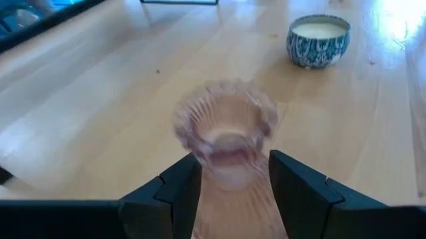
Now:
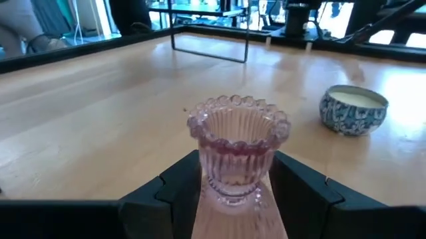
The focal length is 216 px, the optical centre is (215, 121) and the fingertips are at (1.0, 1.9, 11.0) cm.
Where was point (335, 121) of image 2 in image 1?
[300, 57]
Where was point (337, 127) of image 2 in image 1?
[302, 62]
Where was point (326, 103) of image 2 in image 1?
[290, 40]
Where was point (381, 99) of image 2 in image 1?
[344, 25]
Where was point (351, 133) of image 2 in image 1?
[316, 66]
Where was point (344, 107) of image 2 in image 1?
[305, 41]
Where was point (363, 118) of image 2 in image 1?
[324, 50]
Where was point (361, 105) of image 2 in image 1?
[322, 37]
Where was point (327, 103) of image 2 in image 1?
[291, 40]
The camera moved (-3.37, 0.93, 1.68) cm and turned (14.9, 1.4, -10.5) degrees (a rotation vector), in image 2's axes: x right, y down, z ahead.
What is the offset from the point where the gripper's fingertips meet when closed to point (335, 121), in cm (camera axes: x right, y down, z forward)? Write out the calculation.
Same point in image 1: (300, 57)
Lens distortion: small
Corrected for the turn = (300, 57) rotated by (-14.9, -1.4, 10.5) degrees = (296, 130)
Disparity in x = 296 - 335 = -39 px
Pixels from centre = 296 - 215 = 81 px
Depth = (focal length · move right - pixels from centre · move ahead) / disparity = (216 · (-3.37) - 81 · 1.68) / (-39) = (-727.92 - 136.08) / (-39) = -864 / (-39) = 22.2 cm
Right of the camera ≈ 12.5 cm
Down from the camera ≈ 0.0 cm
From the fingertips = (right, down, depth) - fingertips = (12.5, 0.0, 22.2) - (1.0, 1.9, 11.0) = (11.5, -1.9, 11.2) cm
Is that point where the fingertips would close? no
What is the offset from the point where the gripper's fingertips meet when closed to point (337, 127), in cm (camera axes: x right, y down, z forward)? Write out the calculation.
Same point in image 1: (302, 62)
Lens distortion: small
Corrected for the turn = (302, 62) rotated by (-14.9, -1.4, 10.5) degrees = (298, 135)
Disparity in x = 298 - 337 = -39 px
Pixels from centre = 298 - 215 = 83 px
Depth = (focal length · move right - pixels from centre · move ahead) / disparity = (216 · (-3.37) - 83 · 1.68) / (-39) = (-727.92 - 139.44) / (-39) = -867.36 / (-39) = 22.2 cm
Right of the camera ≈ 12.7 cm
Down from the camera ≈ 0.6 cm
From the fingertips = (right, down, depth) - fingertips = (12.7, 0.6, 22.2) - (1.0, 1.9, 11.0) = (11.7, -1.3, 11.2) cm
Is that point where the fingertips would close? no
